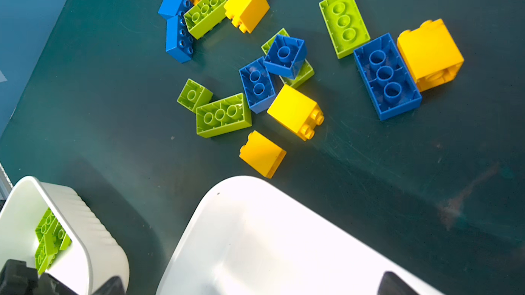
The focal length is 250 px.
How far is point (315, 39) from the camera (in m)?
0.28
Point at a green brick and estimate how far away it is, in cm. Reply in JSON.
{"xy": [348, 34], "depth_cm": 25.3}
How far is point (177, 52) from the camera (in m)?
0.34
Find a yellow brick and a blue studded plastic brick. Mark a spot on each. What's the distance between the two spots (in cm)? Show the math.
Yellow brick: pixel (426, 45), depth: about 19.9 cm
Blue studded plastic brick: pixel (391, 88), depth: about 21.7 cm
Offset in the image plane: about 3.3 cm
Depth offset = 21.7 - 19.9 = 1.8 cm
Straight-line distance = sqrt(offset in the image plane^2 + depth offset^2) = sqrt(3.3^2 + 1.8^2) = 3.8 cm
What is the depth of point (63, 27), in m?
0.58
